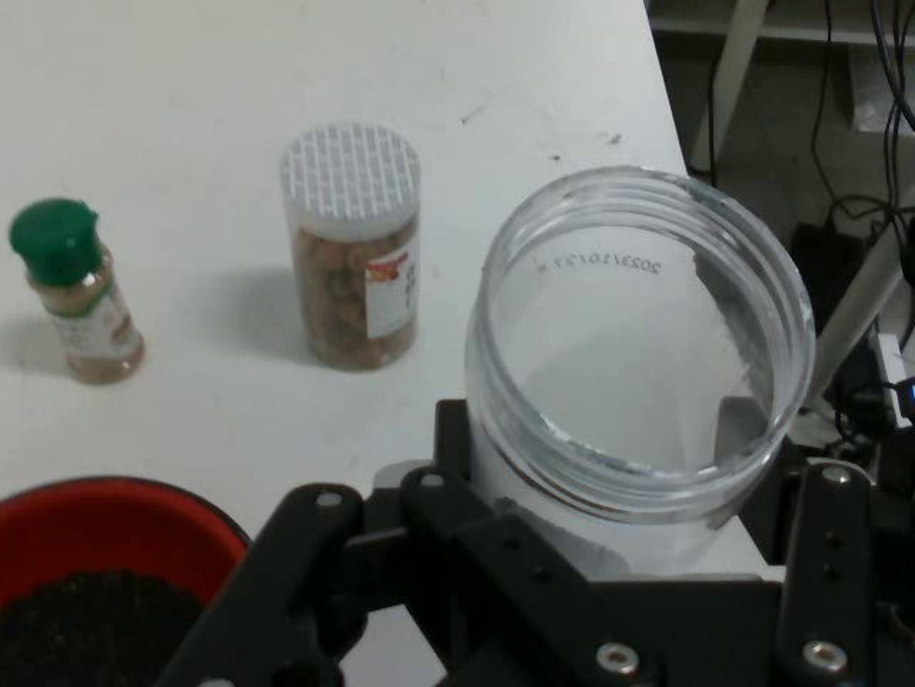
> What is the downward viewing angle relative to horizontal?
53°
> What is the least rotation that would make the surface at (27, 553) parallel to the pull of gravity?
16°
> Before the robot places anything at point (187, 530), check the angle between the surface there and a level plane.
70°
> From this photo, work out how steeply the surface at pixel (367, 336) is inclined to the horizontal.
89°
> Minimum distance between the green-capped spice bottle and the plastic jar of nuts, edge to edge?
0.082 meters
